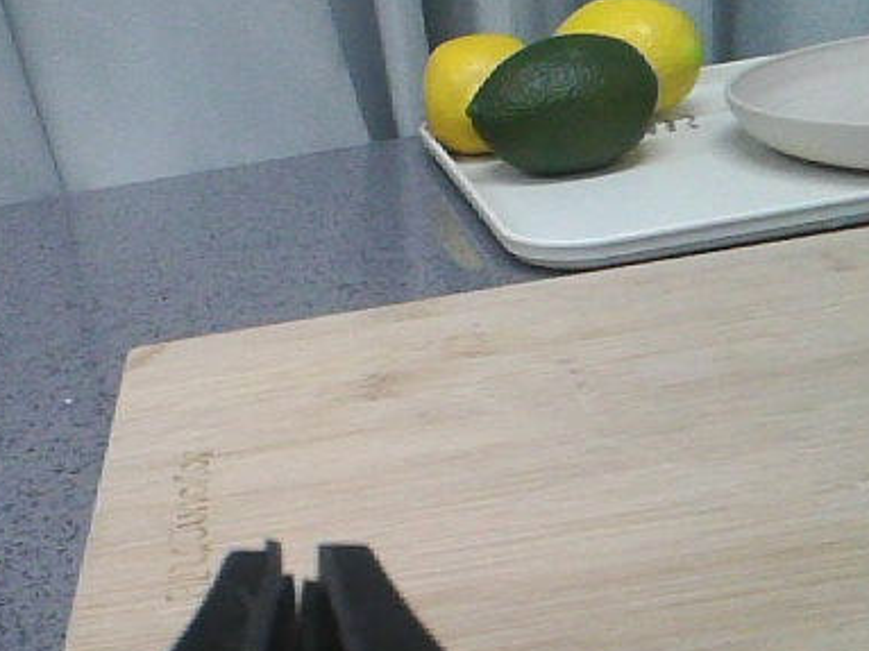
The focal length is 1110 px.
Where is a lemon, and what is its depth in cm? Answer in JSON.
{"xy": [654, 26], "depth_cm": 57.6}
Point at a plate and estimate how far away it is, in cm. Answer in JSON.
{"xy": [856, 103], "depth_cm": 57.4}
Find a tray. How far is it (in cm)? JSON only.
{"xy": [699, 184], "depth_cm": 49.3}
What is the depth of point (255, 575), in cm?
11.4
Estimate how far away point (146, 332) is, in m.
0.440
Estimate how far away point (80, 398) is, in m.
0.392
